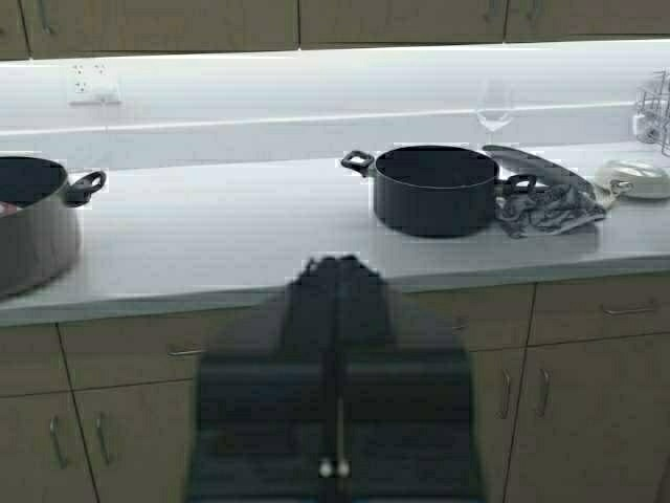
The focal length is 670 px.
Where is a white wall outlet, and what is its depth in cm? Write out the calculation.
Position in the image: (91, 83)
Edges: (68, 82), (117, 82)
Span in pixels = 117 − 68 = 49 px
Actual span ≈ 9.4 cm
Depth = focal length × actual span / span in pixels = 670 × 9.4 / 49 = 128.5 cm
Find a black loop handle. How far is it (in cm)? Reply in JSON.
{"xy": [80, 193], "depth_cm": 96.4}
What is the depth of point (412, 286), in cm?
101.8
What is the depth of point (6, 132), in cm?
133.2
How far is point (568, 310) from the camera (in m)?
1.062
